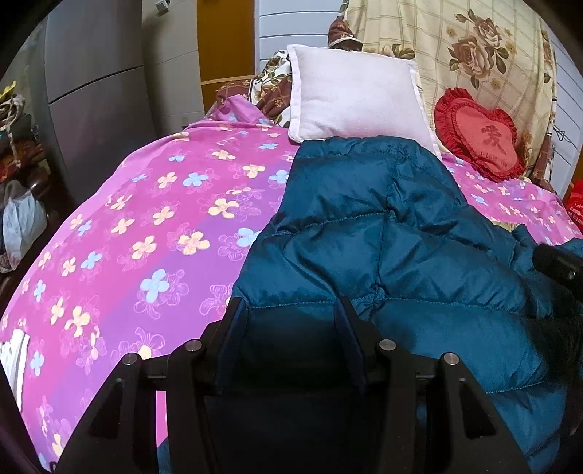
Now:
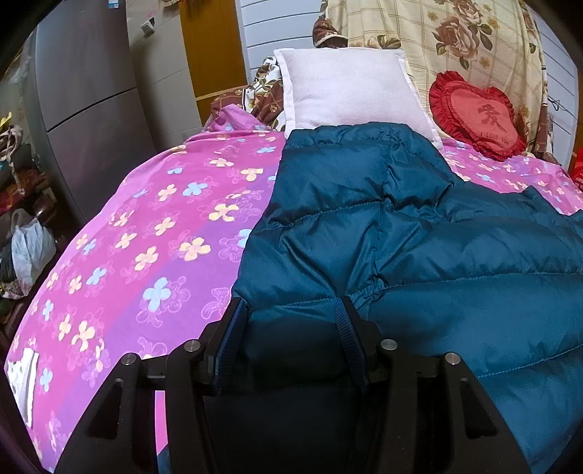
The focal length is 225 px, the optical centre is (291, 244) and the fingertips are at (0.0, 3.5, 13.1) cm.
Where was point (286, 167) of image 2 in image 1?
[297, 177]
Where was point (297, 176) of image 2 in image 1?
[306, 186]
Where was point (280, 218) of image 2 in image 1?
[288, 226]
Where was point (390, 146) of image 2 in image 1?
[397, 160]
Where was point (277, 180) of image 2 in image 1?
[286, 188]
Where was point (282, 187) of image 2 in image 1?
[292, 196]
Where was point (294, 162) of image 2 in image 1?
[304, 171]
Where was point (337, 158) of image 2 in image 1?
[344, 170]
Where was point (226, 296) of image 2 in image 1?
[224, 294]
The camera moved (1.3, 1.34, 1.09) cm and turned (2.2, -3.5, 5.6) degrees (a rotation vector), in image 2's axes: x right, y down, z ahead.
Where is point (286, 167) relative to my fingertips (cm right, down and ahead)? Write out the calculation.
Match in image 1: (297, 177)
Lens distortion: small
Without the rotation = (297, 177) rotated by (-2.2, 3.5, -5.6) degrees = (305, 185)
Parallax in x = 305 - 286 = 19 px
Pixels from centre = 305 - 291 = 14 px
Depth = (focal length * move right - pixels from centre * move ahead) / parallax = (225 * 1.3 - 14 * 1.09) / 19 = (292.5 - 15.26) / 19 = 277.24 / 19 = 14.6 cm
Right of the camera ~ -0.3 cm
Down from the camera ~ -5.2 cm
From the fingertips = (right, down, depth) - fingertips = (-0.3, -5.2, 14.6) - (0.0, 3.5, 13.1) = (-0.3, -8.7, 1.5) cm
Would closing now pinch that exact spot? no
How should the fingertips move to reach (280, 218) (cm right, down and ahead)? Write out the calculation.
Match in image 1: (288, 226)
Lens distortion: small
Without the rotation = (288, 226) rotated by (-2.2, 3.5, -5.6) degrees = (300, 234)
Parallax in x = 300 - 280 = 20 px
Pixels from centre = 300 - 291 = 9 px
Depth = (focal length * move right - pixels from centre * move ahead) / parallax = (225 * 1.3 - 9 * 1.09) / 20 = (292.5 - 9.81) / 20 = 282.69 / 20 = 14.1 cm
Right of the camera = (x - centre x) * depth / focal length = (280 - 291) * 14.1 / 225 = -0.7 cm
Down from the camera = (y - centre y) * depth / focal length = (218 - 244) * 14.1 / 225 = -1.6 cm
From the fingertips = (right, down, depth) - fingertips = (-0.7, -1.6, 14.1) - (0.0, 3.5, 13.1) = (-0.7, -5.1, 1.0) cm
Would closing now pinch that exact spot? no
